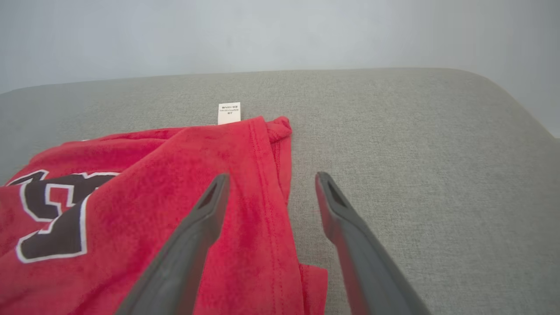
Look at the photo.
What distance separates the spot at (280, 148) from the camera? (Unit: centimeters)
~22.4 cm
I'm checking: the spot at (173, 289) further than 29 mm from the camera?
yes
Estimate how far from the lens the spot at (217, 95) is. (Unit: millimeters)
~316 mm
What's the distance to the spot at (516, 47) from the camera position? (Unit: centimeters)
~43.3 cm
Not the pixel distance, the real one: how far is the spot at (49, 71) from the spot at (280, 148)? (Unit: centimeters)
~76.7 cm
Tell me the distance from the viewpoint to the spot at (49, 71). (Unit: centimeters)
~55.5 cm
